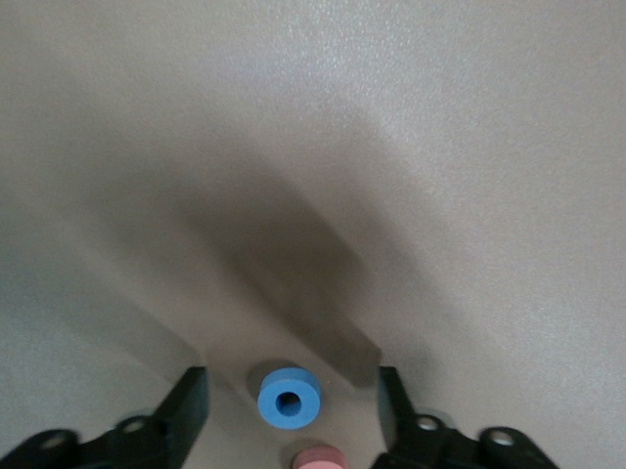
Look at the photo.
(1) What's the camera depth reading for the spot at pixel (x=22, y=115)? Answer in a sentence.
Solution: In camera coordinates, the spot at pixel (x=22, y=115) has a depth of 12.6cm.
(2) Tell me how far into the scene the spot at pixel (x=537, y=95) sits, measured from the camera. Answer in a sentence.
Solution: Measured from the camera, the spot at pixel (x=537, y=95) is 12.5cm away.
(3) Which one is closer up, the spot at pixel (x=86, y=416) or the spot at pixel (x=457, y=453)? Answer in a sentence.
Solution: Comparing the spot at pixel (x=86, y=416) and the spot at pixel (x=457, y=453), the smaller distance from the camera belongs to the spot at pixel (x=457, y=453).
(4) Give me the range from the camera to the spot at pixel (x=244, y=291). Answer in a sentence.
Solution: From the look of it, the spot at pixel (x=244, y=291) is 14.4cm from the camera.
